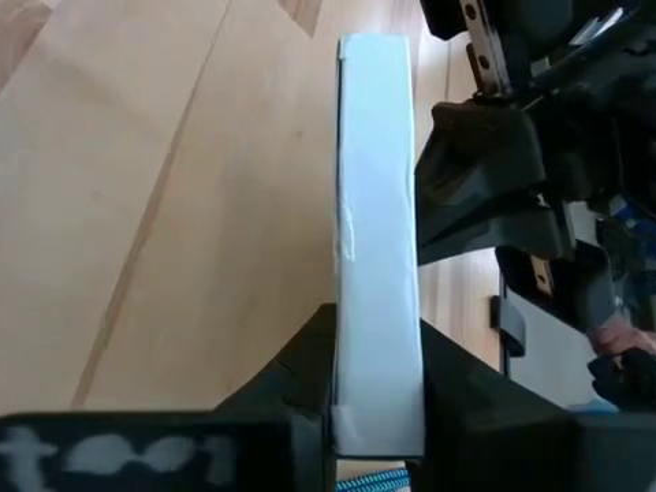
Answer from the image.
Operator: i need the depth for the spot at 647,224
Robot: It's 6.7 inches away.
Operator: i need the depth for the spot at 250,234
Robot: It's 6.4 inches away.
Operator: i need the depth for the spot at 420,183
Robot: It's 7.5 inches away.
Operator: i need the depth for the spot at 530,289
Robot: It's 9.3 inches away.
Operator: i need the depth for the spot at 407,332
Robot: It's 3.0 inches away.
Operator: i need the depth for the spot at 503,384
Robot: It's 2.6 inches away.
